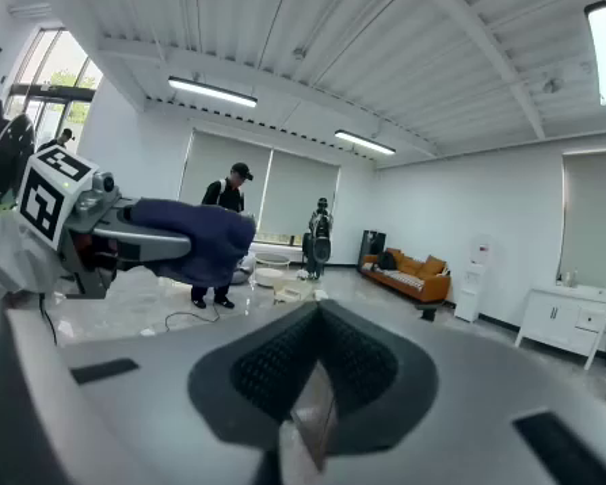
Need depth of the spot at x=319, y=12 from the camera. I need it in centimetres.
Depth: 99.7 centimetres.
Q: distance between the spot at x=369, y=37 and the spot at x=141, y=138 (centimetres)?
Looks like 448.9 centimetres.
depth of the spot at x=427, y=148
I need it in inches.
118.7 inches from the camera.
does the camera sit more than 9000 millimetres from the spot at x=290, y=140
No.
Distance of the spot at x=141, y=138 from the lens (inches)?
It's roughly 129.1 inches from the lens.
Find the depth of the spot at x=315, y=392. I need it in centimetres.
Maybe 66.6 centimetres.
